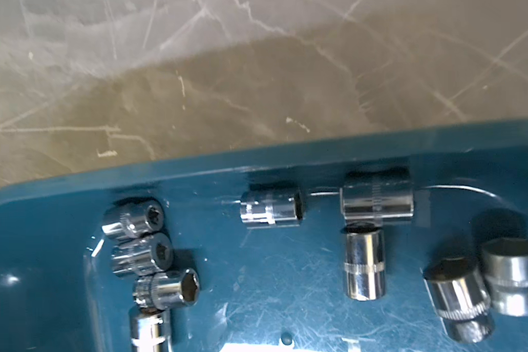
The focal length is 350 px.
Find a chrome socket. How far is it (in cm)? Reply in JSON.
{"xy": [164, 290], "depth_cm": 16.4}
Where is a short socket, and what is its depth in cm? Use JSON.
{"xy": [509, 256], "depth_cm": 12.4}
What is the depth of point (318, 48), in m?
0.15
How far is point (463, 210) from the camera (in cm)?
13.9
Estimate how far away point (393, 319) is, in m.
0.15
